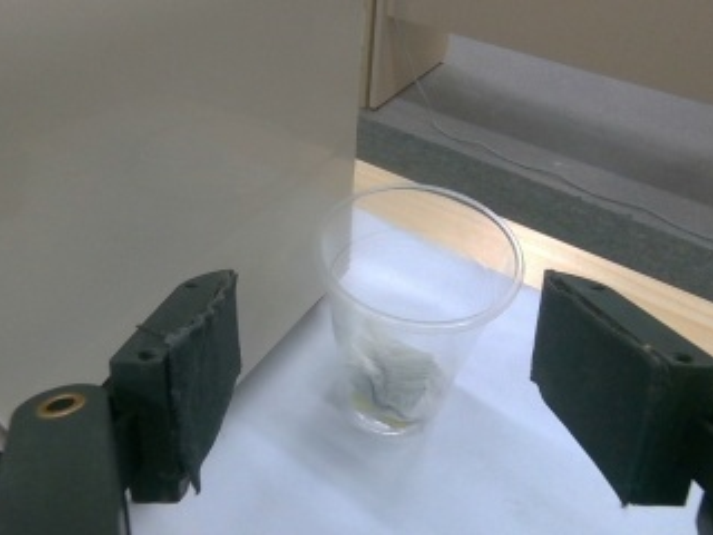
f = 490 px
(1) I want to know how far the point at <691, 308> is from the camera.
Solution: Maybe 0.307 metres.
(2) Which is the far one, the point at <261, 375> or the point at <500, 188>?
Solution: the point at <500, 188>
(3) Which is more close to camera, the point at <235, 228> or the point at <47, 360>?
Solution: The point at <47, 360> is closer.
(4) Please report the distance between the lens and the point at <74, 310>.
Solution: Its depth is about 0.115 metres.
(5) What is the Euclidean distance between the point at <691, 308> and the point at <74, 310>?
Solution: Best guess: 0.338 metres.
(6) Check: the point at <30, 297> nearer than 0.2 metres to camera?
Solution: Yes.
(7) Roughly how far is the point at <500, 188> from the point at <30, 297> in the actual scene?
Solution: Approximately 1.459 metres.
